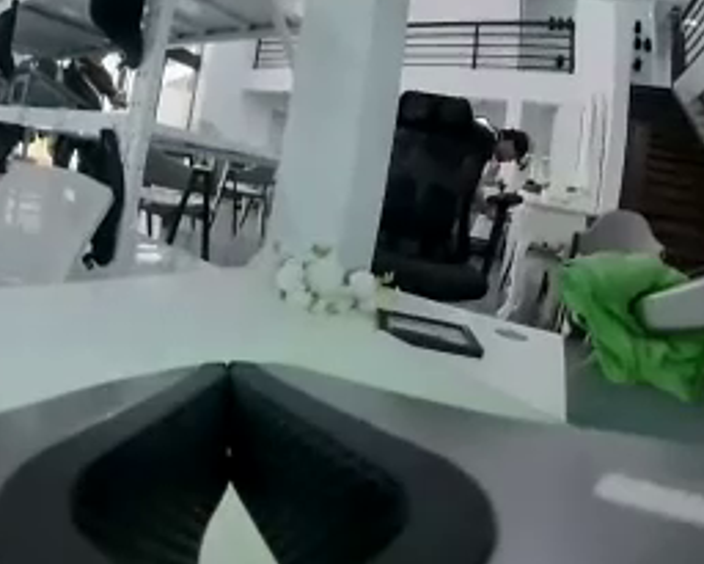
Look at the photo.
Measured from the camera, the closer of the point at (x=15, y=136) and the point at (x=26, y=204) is the point at (x=26, y=204).
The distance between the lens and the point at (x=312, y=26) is 94.9 centimetres.
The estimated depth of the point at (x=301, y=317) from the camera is 64.3 centimetres.
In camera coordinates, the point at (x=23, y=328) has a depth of 35.9 centimetres.
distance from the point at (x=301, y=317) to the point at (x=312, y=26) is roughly 77.9 centimetres
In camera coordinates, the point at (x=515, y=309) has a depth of 305.9 centimetres.
